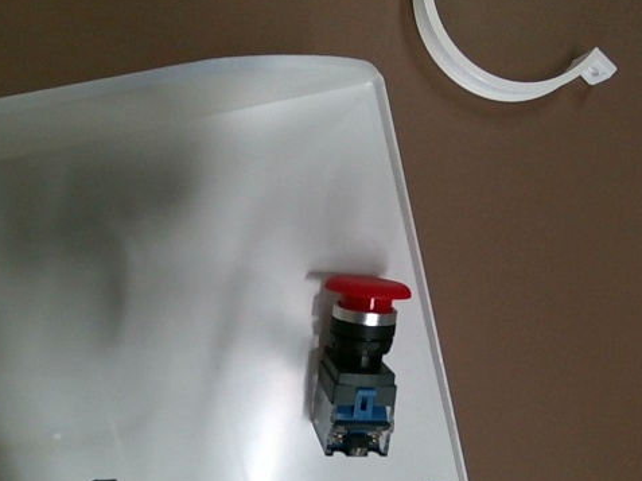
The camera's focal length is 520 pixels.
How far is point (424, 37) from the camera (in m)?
0.39
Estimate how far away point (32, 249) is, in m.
0.23
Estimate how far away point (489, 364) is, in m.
0.43
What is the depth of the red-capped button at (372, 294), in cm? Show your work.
Physical span ≈ 3.4 cm
Edges: (328, 289), (405, 299)
Span in pixels = √((405 − 328)² + (299 − 289)²) = 78 px
Distance from the camera = focal length × physical span ÷ span in pixels = 520 × 3.4 ÷ 78 = 22.7 cm
